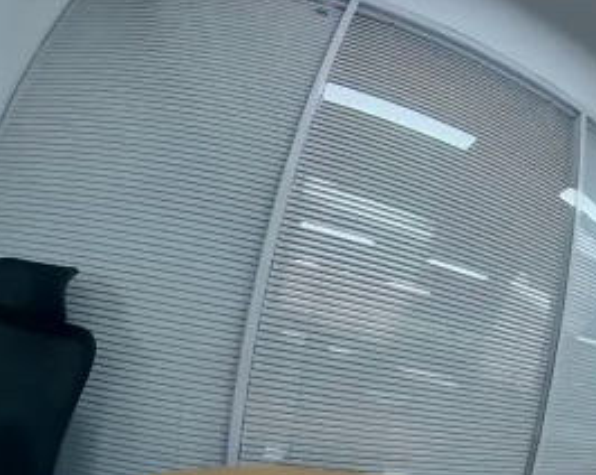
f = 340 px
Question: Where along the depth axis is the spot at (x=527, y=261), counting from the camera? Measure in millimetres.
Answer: About 1094 millimetres from the camera.

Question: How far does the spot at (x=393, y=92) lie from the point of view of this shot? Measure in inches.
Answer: Somewhere near 49.5 inches.

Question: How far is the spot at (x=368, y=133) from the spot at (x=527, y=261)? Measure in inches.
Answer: It's about 29.2 inches.

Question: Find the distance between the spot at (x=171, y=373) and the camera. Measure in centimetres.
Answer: It's 98.6 centimetres away.

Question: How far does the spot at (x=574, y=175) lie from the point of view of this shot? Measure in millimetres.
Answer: Approximately 1215 millimetres.

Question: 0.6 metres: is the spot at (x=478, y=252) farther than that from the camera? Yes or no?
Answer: yes

